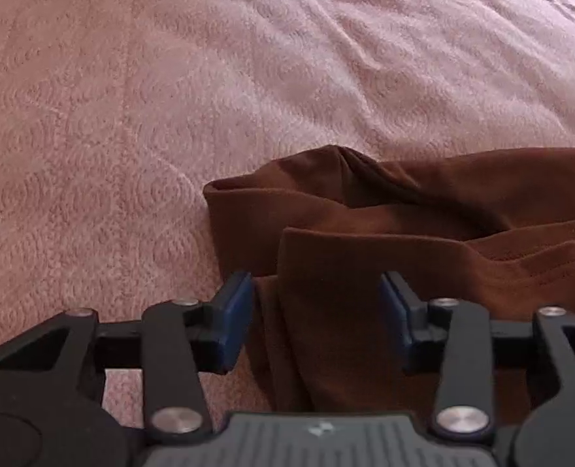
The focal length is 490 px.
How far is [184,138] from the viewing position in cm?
21.6

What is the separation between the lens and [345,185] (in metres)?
0.22

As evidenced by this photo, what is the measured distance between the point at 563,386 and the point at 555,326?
2.2 centimetres

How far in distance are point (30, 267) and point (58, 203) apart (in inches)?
1.18

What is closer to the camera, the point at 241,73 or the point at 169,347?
the point at 169,347

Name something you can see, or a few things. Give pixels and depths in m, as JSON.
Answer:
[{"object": "brown garment", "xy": [530, 258], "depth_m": 0.200}, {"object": "pink bedspread", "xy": [72, 108], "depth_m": 0.207}]

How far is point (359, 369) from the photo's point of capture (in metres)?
0.16

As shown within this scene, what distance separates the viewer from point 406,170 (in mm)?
228

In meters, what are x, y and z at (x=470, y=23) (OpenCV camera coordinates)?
(0.132, -0.150, 0.312)

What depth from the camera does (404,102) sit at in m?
0.27

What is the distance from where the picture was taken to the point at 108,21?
236mm

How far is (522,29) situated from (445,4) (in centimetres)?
7.1

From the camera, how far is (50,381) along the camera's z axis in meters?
0.07

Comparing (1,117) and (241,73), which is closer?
(1,117)

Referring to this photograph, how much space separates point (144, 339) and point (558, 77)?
13.31 inches

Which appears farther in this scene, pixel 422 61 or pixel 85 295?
pixel 422 61

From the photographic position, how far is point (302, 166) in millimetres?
218

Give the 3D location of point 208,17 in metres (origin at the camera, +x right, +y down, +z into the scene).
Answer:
(-0.047, -0.122, 0.257)
